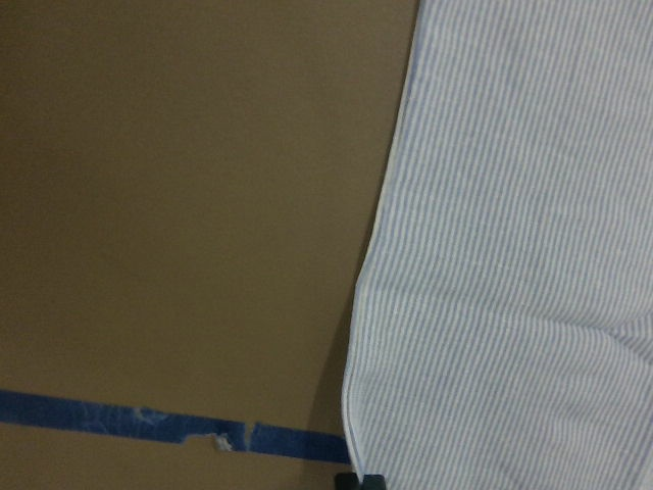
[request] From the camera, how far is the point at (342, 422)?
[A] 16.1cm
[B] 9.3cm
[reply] A
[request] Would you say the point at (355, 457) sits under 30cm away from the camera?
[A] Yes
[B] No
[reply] A
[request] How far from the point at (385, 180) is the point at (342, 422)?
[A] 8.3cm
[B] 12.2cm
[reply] A
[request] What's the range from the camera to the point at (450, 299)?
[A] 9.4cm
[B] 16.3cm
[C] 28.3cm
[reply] B
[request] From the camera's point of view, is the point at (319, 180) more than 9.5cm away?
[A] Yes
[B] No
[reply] A
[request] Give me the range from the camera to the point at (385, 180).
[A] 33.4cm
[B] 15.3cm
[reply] B
